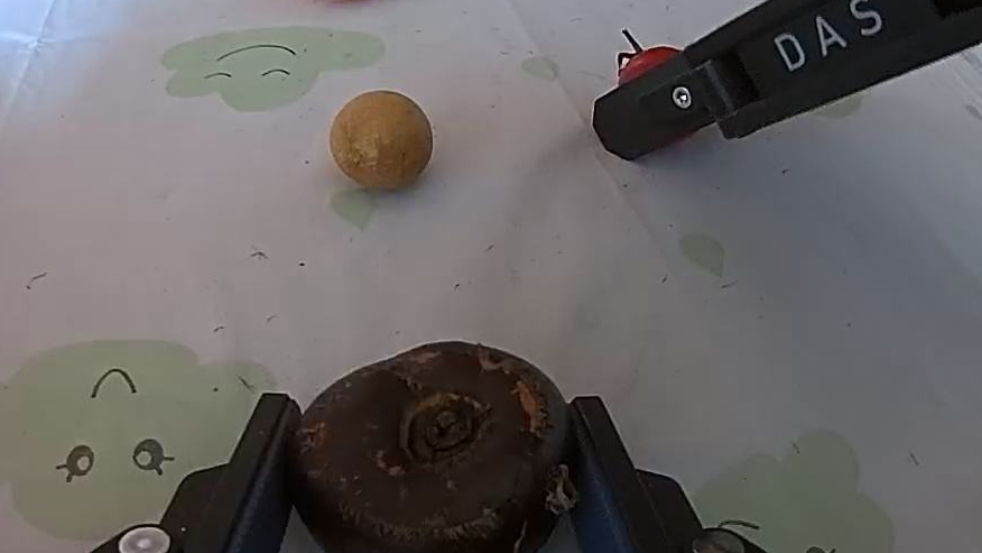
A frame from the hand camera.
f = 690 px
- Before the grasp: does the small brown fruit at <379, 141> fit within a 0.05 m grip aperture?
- Yes
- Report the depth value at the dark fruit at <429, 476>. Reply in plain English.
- The scene depth at the dark fruit at <429, 476> is 0.097 m.
